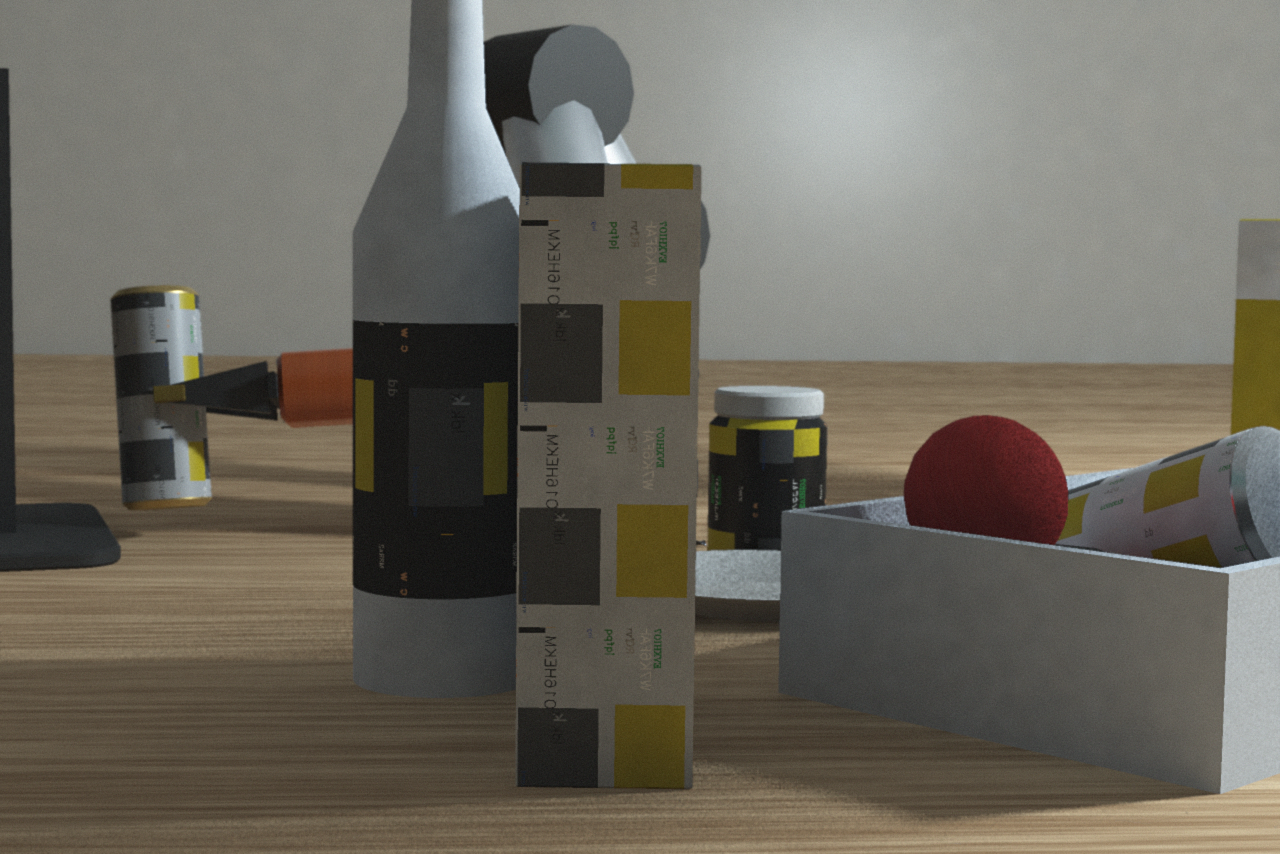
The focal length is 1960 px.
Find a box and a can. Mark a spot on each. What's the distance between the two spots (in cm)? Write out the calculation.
Box: pixel (607, 474), depth ~ 64.5 cm
Can: pixel (148, 426), depth ~ 117.1 cm
Gap in the image plane ~ 28.4 cm
Depth gap = 117.1 - 64.5 = 52.6 cm
Total distance = sqrt(gap in the image plane**2 + depth gap**2) = sqrt(28.4**2 + 52.6**2) = 59.8 cm
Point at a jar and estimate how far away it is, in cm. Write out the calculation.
Pixel: (763, 463)
Edge pixels: (766, 549), (768, 386)
Apparent size = sqrt((768 - 766)**2 + (549 - 386)**2) = 163 px
Actual size ~ 9.1 cm
Distance from the camera = focal length * actual size / apparent size = 1960 * 9.1 / 163 = 109.4 cm
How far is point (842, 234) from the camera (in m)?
3.289
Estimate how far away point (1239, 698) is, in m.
0.662
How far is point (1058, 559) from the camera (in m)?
0.699
